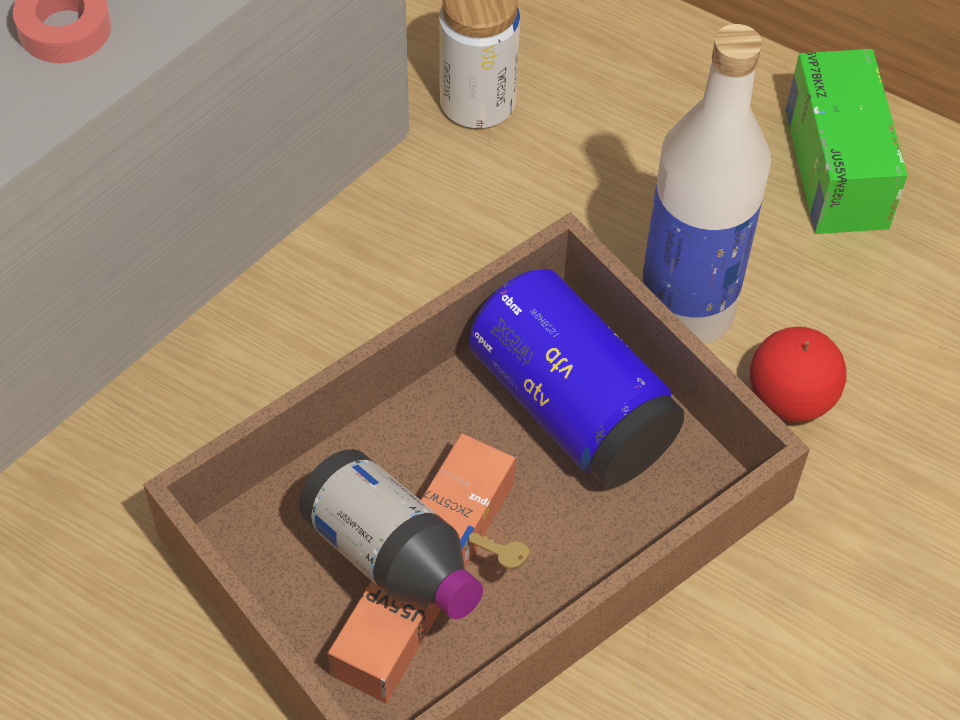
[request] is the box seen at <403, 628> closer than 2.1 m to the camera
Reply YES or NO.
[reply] YES
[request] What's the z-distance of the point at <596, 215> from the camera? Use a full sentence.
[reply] From where the picture was taken, the point at <596, 215> is about 1.47 m away.
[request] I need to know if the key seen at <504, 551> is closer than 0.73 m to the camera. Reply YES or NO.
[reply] NO
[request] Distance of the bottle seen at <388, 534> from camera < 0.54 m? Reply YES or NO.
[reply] NO
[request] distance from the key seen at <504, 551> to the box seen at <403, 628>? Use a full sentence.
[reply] The real-world distance between the key seen at <504, 551> and the box seen at <403, 628> is approximately 0.09 m.
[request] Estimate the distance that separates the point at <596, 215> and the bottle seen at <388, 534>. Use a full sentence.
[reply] Taking depth into account, the point at <596, 215> and the bottle seen at <388, 534> are 0.39 m apart.
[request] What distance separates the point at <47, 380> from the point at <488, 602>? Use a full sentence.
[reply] As the crow flies, the point at <47, 380> to the point at <488, 602> is 0.35 m.
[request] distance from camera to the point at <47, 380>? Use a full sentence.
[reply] Seen from the camera, the point at <47, 380> lies at a depth of 1.31 m.
